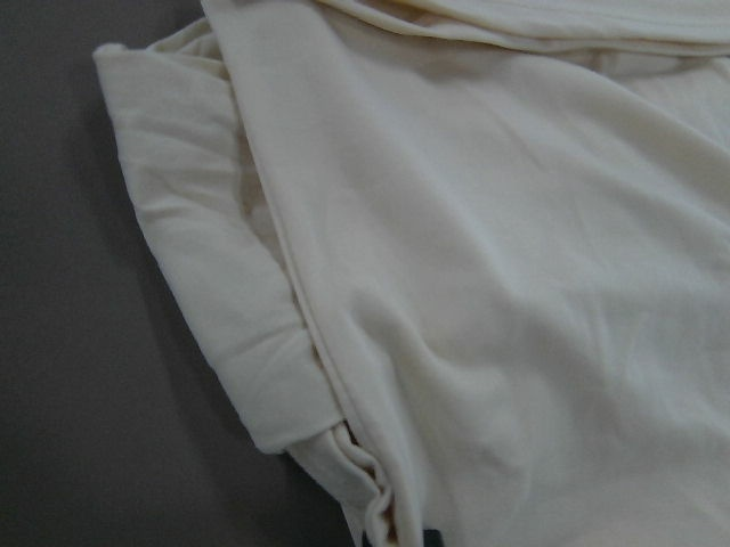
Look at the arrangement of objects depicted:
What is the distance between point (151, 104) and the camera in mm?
170

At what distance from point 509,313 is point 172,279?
108mm

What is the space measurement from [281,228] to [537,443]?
111 millimetres

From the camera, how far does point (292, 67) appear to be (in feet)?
0.605

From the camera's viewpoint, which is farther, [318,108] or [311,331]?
[318,108]

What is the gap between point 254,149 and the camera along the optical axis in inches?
6.84

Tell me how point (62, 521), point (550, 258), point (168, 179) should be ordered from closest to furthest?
point (62, 521)
point (168, 179)
point (550, 258)

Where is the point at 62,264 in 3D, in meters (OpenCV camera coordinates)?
(-0.094, -0.004, 0.165)

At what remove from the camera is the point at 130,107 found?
0.553 ft

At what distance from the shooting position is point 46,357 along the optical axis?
15.6cm

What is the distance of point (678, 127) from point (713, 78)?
0.182 ft

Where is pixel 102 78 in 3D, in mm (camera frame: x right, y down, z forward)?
(-84, -64, 170)

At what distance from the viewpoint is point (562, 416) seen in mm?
185

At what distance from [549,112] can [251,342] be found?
0.503 feet

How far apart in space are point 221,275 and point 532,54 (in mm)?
160

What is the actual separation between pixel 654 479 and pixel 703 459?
2.3cm

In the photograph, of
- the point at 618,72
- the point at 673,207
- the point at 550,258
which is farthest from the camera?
the point at 618,72

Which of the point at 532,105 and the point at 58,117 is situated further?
the point at 532,105

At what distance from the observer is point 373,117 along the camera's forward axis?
0.185m

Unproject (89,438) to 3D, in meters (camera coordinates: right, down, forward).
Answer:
(-0.079, 0.047, 0.152)

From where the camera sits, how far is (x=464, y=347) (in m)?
0.172

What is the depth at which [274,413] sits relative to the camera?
5.97 inches

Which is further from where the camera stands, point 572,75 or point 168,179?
point 572,75
